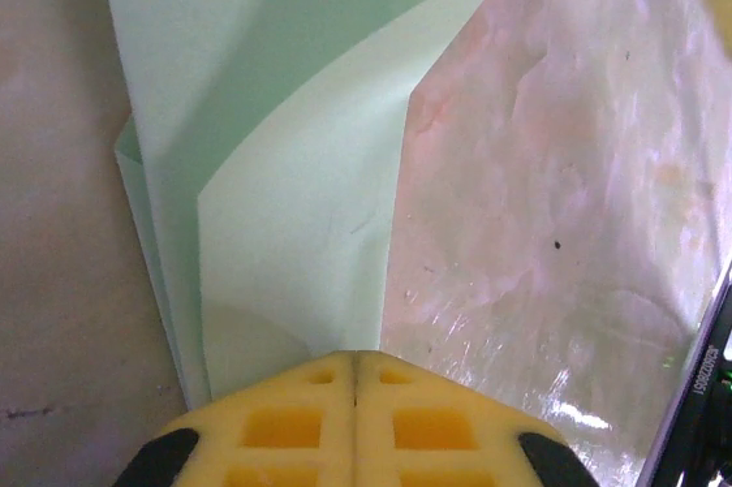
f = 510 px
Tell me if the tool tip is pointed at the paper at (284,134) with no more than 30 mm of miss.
nope
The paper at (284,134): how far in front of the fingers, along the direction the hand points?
0.6 cm
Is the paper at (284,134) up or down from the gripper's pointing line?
up
